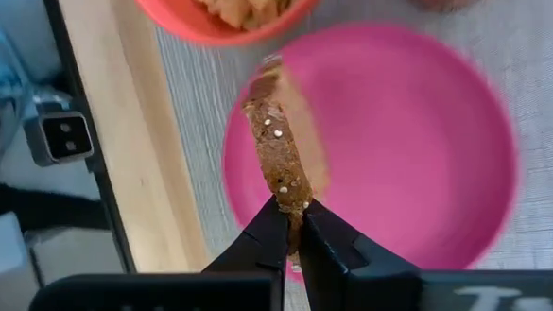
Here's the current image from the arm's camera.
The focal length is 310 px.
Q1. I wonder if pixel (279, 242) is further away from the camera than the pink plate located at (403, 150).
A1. No.

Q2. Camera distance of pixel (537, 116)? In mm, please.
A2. 199 mm.

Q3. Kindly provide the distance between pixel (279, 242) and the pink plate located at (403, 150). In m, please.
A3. 0.182 m.

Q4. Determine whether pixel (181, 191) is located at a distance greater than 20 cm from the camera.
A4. Yes.

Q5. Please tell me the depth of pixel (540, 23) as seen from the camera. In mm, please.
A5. 191 mm.

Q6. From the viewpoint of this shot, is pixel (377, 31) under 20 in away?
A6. Yes.

